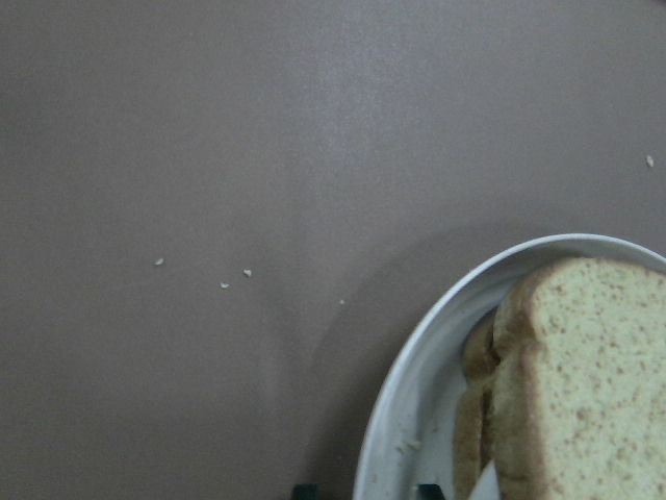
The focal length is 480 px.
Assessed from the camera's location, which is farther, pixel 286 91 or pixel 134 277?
pixel 286 91

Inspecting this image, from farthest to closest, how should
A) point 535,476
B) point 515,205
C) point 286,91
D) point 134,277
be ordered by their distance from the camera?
point 515,205 > point 286,91 > point 134,277 > point 535,476

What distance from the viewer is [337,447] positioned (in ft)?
0.54

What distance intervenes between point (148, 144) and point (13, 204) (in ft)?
0.15

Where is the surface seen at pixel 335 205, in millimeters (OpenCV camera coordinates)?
(1, -18, 182)

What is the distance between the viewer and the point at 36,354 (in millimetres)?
141

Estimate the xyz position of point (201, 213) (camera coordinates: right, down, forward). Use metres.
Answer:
(-0.045, -0.014, 0.165)

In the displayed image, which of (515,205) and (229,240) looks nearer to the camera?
(229,240)

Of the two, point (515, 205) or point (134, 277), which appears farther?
point (515, 205)

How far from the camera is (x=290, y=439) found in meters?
0.16

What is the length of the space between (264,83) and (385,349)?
10.9 centimetres

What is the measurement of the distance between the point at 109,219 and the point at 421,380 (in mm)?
120

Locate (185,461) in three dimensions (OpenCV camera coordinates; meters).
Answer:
(-0.045, 0.064, 0.148)

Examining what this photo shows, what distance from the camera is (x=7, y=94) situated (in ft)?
0.50

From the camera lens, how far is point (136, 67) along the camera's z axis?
6.60 inches

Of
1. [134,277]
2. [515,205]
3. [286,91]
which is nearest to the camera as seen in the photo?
[134,277]

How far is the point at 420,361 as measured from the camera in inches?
6.93

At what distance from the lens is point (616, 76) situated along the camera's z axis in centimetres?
25.0

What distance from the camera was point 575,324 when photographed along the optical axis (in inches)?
6.03

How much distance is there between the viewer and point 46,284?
5.72 inches

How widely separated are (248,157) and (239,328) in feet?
0.20

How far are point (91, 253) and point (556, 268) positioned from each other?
0.493 feet

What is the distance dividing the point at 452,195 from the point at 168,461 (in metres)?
0.14
